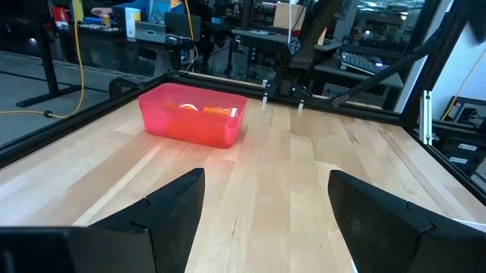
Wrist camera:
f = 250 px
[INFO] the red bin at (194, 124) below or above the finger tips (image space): above
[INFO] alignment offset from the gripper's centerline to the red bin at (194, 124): 9.9 cm to the left, then 6.6 cm down
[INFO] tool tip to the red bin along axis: 30.9 cm
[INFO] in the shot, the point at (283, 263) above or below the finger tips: below
